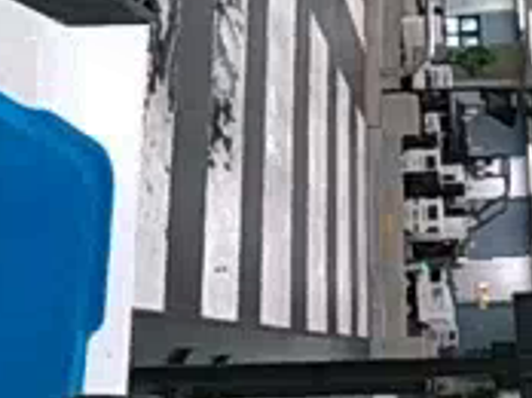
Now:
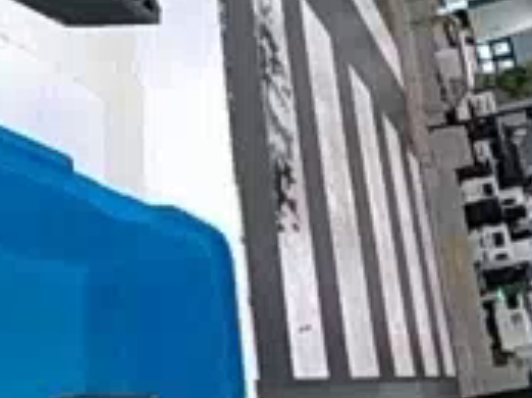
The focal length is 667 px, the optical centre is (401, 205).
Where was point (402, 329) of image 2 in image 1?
[321, 284]
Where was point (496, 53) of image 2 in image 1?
[463, 29]
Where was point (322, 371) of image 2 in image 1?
[231, 314]
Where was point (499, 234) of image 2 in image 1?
[434, 207]
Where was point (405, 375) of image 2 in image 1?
[316, 329]
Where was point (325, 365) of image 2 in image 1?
[235, 308]
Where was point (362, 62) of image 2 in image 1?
[325, 13]
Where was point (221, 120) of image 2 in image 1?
[139, 37]
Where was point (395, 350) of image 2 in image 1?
[311, 304]
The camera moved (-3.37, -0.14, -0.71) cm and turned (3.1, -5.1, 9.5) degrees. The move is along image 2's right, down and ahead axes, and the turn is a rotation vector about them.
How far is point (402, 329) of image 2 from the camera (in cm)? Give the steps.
Match in image 1: (321, 284)
Lens distortion: small
Without the rotation = (321, 284) rotated by (-3.1, 5.1, -9.5) degrees = (397, 327)
Disparity in x = 397 - 402 = -5 px, too small to triangulate
Estimated depth ≈ 454.7 cm
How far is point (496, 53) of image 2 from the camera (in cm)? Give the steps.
Match in image 1: (463, 29)
Lens distortion: small
Without the rotation = (463, 29) rotated by (-3.1, 5.1, -9.5) degrees = (495, 53)
Disparity in x = 495 - 496 = -1 px, too small to triangulate
Estimated depth ≈ 805.6 cm
